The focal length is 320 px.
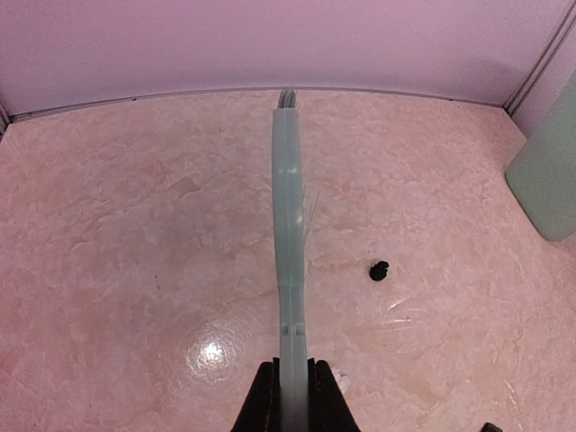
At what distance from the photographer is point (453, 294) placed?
1.171ft

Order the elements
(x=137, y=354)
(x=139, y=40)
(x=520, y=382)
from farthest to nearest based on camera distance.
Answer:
1. (x=139, y=40)
2. (x=520, y=382)
3. (x=137, y=354)

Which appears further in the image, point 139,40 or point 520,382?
point 139,40

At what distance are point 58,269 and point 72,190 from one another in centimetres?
11.2

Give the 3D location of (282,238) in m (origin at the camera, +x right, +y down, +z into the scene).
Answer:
(-0.002, 0.007, 0.101)

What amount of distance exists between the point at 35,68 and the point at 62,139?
14.8cm

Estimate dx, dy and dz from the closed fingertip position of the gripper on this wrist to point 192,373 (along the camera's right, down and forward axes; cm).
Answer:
(-9.2, 9.7, 17.1)

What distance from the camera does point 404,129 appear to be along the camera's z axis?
0.519m

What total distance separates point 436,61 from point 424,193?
0.325 meters

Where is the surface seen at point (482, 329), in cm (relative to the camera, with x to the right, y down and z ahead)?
(24.6, 14.4, 33.4)

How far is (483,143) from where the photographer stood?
0.556 meters

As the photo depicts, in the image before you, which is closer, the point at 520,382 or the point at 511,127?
the point at 520,382

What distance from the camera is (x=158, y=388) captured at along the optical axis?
25.1cm

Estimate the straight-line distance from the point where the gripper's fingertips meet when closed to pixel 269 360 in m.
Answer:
0.219

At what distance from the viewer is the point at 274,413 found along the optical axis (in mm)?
72

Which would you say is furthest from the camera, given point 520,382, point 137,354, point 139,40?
point 139,40

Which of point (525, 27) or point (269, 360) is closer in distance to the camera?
point (269, 360)

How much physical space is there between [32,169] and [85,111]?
0.133m

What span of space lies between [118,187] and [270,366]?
0.355 m

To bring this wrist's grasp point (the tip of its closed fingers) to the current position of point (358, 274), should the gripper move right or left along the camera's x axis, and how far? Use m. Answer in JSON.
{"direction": "right", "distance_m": 0.078}

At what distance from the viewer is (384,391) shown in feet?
0.927

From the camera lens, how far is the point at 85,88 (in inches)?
17.13

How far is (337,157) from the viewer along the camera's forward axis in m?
0.448

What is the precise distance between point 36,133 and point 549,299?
0.862 meters

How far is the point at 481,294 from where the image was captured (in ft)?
1.189

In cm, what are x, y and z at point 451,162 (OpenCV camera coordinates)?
(28.0, -9.3, 49.6)

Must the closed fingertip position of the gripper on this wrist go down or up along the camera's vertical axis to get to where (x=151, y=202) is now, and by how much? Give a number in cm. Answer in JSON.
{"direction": "up", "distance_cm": 6.8}
